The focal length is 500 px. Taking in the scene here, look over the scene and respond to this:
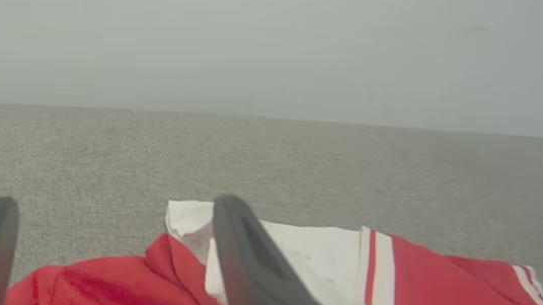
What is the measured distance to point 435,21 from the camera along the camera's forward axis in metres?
0.70

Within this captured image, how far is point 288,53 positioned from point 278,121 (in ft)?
0.63

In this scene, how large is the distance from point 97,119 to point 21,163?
107 millimetres

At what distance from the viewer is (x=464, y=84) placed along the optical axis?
2.522 ft

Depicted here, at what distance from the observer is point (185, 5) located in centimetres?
56.8

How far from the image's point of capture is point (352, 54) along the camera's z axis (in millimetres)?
680

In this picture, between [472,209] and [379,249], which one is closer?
[379,249]

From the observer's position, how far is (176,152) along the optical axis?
0.37m

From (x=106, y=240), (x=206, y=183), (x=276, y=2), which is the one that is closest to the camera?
(x=106, y=240)

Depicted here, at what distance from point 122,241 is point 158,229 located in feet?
0.08

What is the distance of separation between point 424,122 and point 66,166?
577mm

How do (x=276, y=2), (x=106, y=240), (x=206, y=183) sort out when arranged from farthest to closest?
1. (x=276, y=2)
2. (x=206, y=183)
3. (x=106, y=240)

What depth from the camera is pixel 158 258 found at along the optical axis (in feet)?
0.75

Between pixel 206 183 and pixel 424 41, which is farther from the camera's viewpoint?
pixel 424 41

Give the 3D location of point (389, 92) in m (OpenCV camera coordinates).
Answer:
(0.150, -0.079, 0.732)

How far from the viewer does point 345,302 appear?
0.27 metres

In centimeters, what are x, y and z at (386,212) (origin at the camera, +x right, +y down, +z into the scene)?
(7.5, 4.1, 37.0)

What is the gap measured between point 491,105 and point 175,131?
0.55 metres

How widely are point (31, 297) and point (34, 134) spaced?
0.19 m

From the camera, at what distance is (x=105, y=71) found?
1.867 feet

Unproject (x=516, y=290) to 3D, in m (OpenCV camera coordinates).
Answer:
(0.128, 0.075, 0.304)

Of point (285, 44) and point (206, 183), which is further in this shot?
point (285, 44)

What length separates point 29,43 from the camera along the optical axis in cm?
52.0
